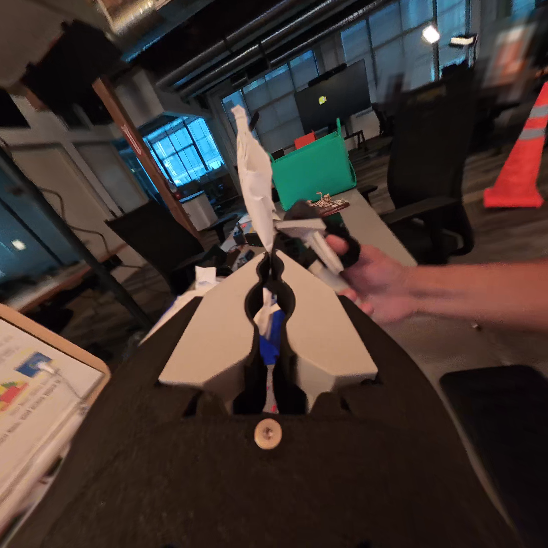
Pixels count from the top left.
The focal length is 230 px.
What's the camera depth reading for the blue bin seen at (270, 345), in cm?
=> 40 centimeters
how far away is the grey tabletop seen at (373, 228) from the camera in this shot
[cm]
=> 74 centimeters
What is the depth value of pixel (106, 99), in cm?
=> 340 centimeters
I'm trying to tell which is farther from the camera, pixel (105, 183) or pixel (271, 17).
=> pixel (105, 183)
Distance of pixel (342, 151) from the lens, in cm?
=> 110 centimeters
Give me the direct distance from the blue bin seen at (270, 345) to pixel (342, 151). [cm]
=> 105 centimeters
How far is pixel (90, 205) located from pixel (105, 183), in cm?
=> 68 centimeters
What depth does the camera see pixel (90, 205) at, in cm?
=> 412 centimeters
